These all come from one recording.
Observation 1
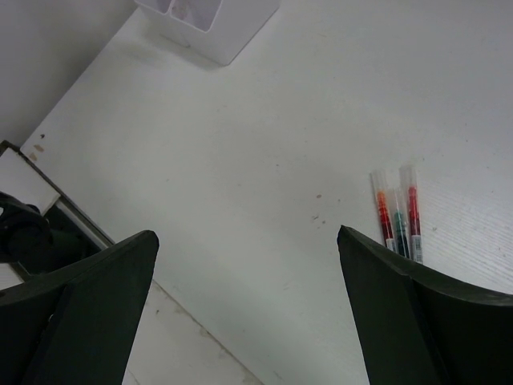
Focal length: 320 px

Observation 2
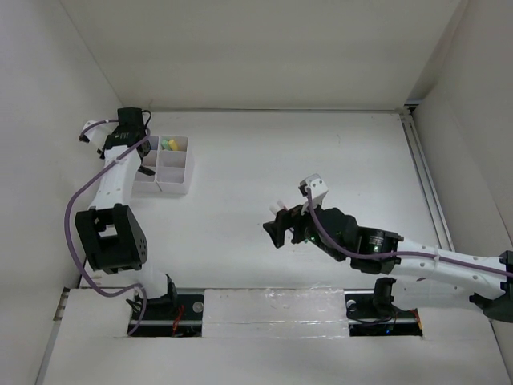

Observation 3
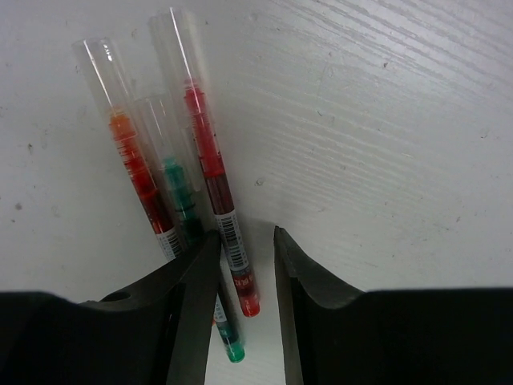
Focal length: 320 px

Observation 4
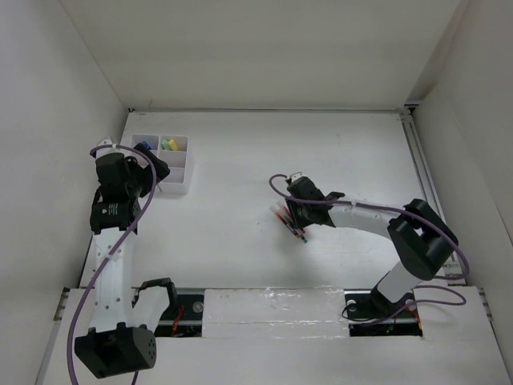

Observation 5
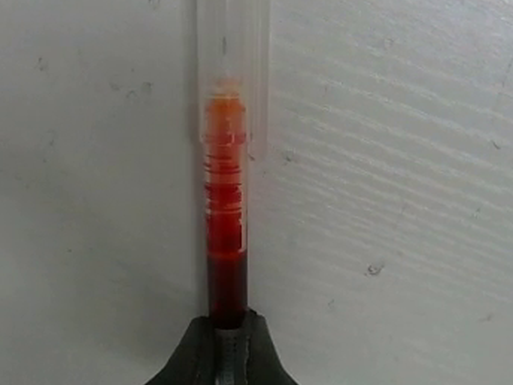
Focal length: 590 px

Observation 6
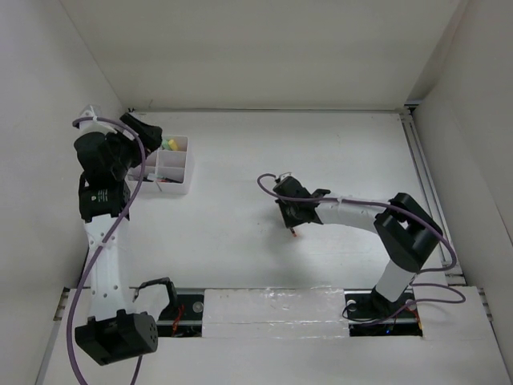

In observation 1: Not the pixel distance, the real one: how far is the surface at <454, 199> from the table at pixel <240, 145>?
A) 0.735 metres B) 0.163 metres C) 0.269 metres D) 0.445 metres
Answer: C) 0.269 metres
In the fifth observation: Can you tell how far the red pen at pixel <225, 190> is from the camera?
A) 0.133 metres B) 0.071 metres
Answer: A) 0.133 metres
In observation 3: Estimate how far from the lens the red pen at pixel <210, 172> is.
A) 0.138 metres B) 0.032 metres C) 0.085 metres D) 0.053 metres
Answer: A) 0.138 metres
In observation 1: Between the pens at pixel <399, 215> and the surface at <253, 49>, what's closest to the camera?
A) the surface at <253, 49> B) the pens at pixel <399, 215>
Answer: B) the pens at pixel <399, 215>
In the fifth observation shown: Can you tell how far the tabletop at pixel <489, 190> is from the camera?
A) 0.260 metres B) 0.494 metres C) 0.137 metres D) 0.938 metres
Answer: C) 0.137 metres
